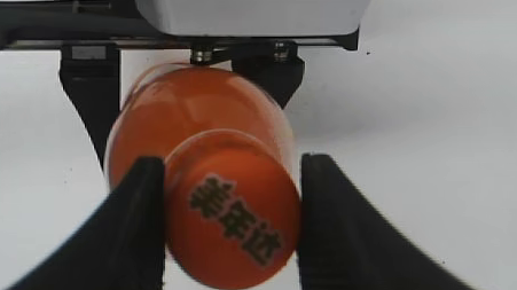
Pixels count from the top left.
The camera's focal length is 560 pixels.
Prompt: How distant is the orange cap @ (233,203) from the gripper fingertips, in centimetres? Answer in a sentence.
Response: The gap from the gripper tips to the orange cap @ (233,203) is around 1.1 centimetres.

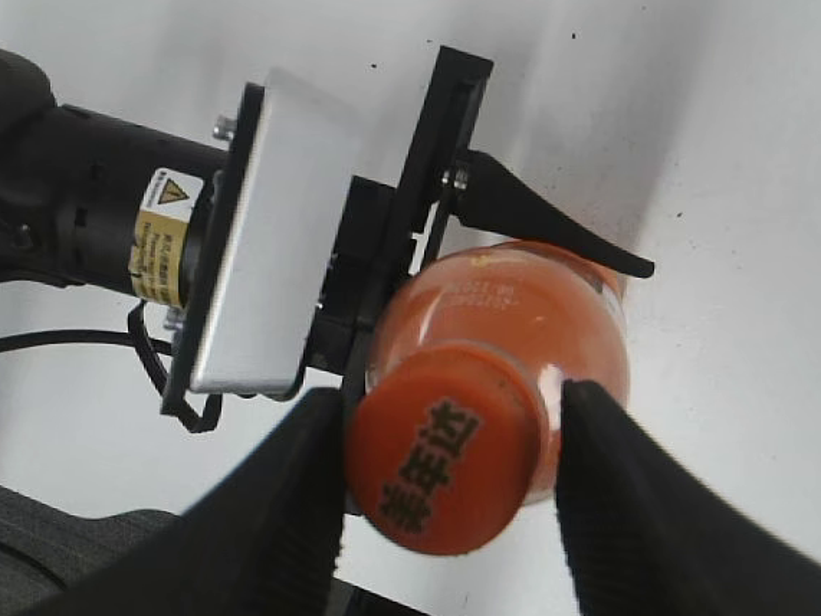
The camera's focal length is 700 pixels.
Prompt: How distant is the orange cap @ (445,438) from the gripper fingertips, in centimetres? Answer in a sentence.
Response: The gap from the gripper tips to the orange cap @ (445,438) is around 2.0 centimetres.

